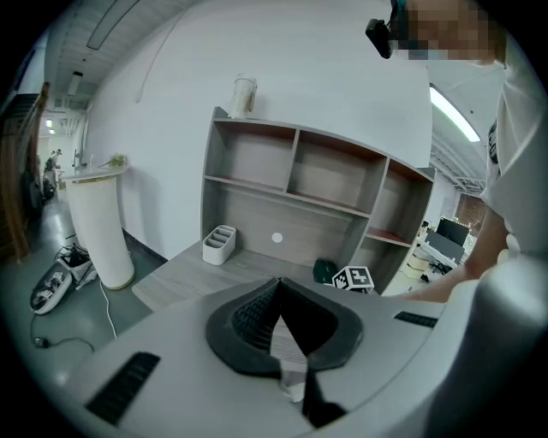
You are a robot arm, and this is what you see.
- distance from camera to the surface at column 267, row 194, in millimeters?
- Seen from the camera, the surface at column 267, row 194 lies at a depth of 560 mm.
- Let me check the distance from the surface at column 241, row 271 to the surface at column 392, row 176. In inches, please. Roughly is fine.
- Going straight from the surface at column 241, row 271 to the surface at column 392, row 176 covers 31 in.
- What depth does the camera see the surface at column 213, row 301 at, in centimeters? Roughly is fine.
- The distance between the lens and the surface at column 213, row 301 is 7 cm.
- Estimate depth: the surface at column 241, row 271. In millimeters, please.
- From the viewpoint of this photo, the surface at column 241, row 271 is 506 mm away.
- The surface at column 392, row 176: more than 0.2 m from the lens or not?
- Yes
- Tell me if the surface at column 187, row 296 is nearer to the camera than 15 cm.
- No
